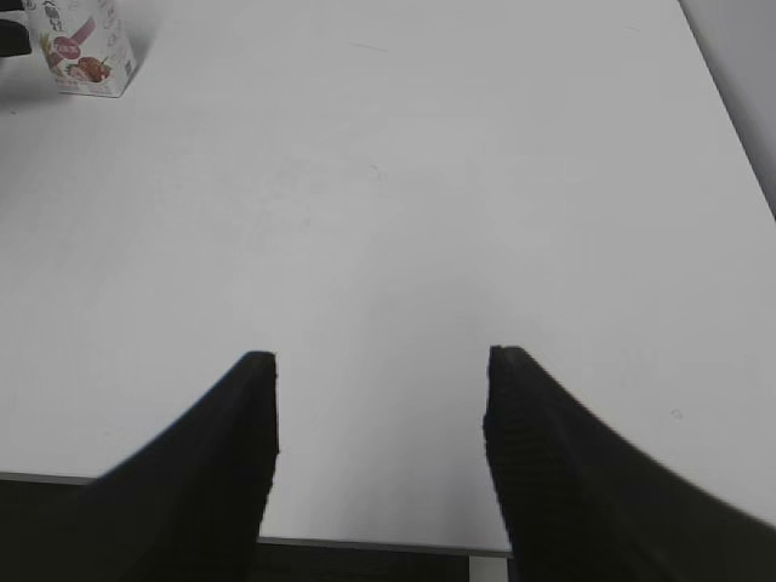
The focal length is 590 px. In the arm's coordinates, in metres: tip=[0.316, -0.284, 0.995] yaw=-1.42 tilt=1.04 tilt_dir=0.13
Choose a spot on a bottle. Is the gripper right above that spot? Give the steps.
Bottle: at (85, 49)
Going straight down, the gripper lands at: (359, 572)
Error right in the image ≈ -0.208 m
Error up in the image ≈ 0.344 m
Image right, in the arm's axes = (cos(yaw), sin(yaw)) = (cos(-1.42), sin(-1.42)) = (0.150, -0.989)
Image up, in the arm's axes = (-sin(yaw), cos(yaw)) = (0.989, 0.150)
Move = error right × image right + error up × image up = -0.208 × (0.150, -0.989) + 0.344 × (0.989, 0.150) = (0.309, 0.257) m
Target = tip + move = (0.316, -0.284) + (0.309, 0.257) = (0.625, -0.027) m
Distance to move = √(0.309² + 0.257²) = 0.402 m
Lined up (within 0.02 m)? 0.402 ≥ 0.02, so no
